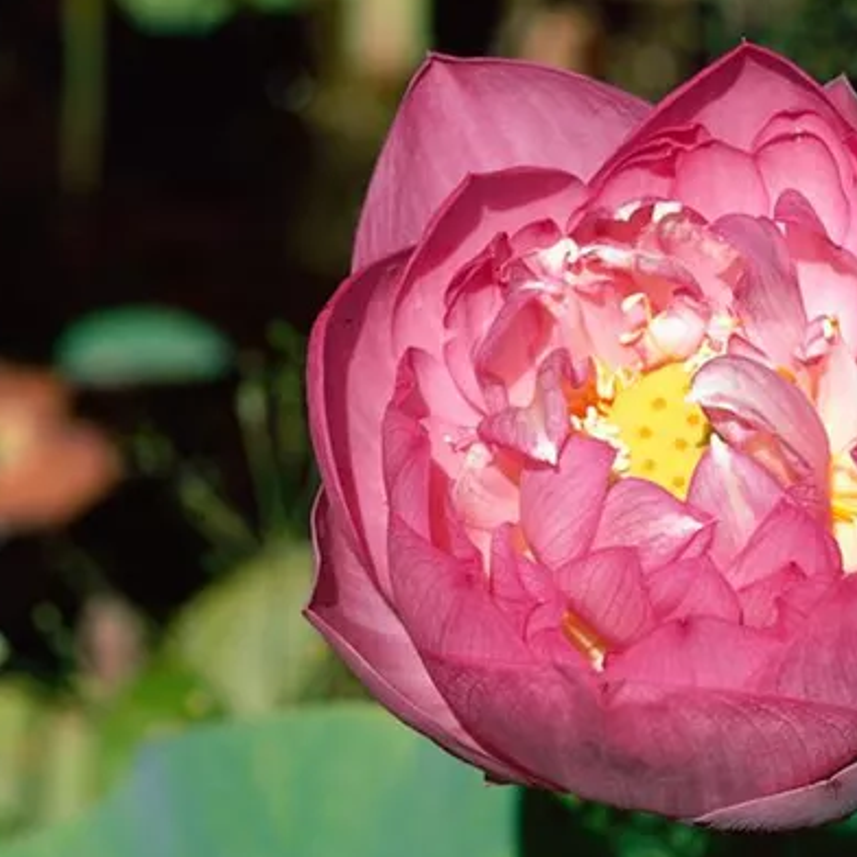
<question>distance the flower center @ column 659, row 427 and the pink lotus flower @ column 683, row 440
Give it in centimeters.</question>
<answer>0.7</answer>
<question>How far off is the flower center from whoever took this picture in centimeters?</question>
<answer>67.6</answer>
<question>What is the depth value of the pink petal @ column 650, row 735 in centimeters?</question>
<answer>59.9</answer>
